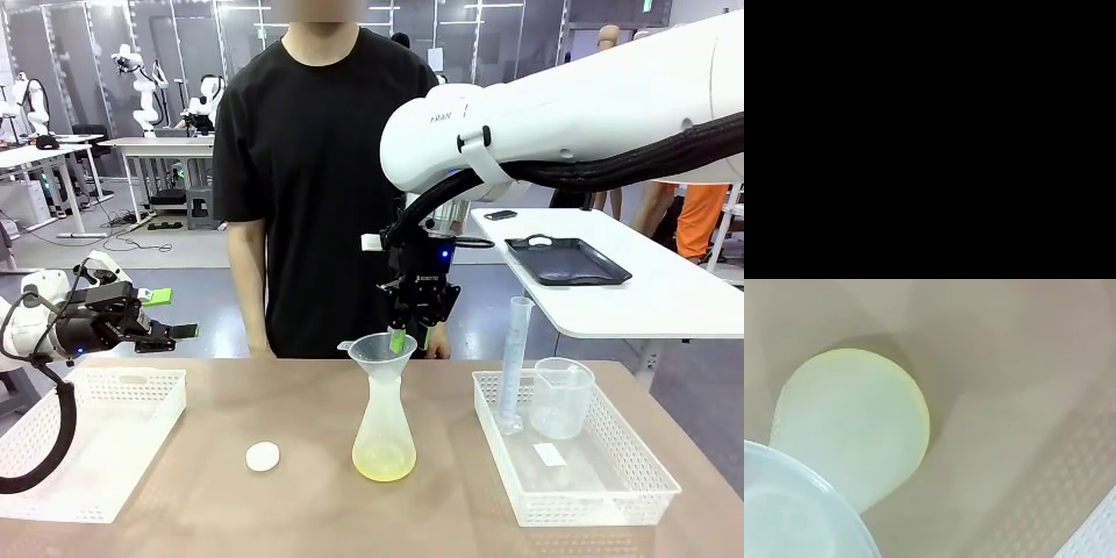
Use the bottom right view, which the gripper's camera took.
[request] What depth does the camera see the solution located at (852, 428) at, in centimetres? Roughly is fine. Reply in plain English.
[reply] From where the picture was taken, the solution located at (852, 428) is about 32 cm away.
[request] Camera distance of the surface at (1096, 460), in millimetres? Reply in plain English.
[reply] The surface at (1096, 460) is at a depth of 344 mm.
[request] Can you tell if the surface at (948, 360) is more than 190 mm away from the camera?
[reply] yep
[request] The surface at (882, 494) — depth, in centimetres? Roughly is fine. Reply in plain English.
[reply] Relative to the camera, the surface at (882, 494) sits at a depth of 33 cm.
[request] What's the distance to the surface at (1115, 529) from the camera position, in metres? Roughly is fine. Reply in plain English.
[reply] The surface at (1115, 529) sits 0.30 m from the camera.
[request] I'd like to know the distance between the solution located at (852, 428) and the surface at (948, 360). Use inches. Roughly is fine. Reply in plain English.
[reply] Between the solution located at (852, 428) and the surface at (948, 360), the distance is 3 in.
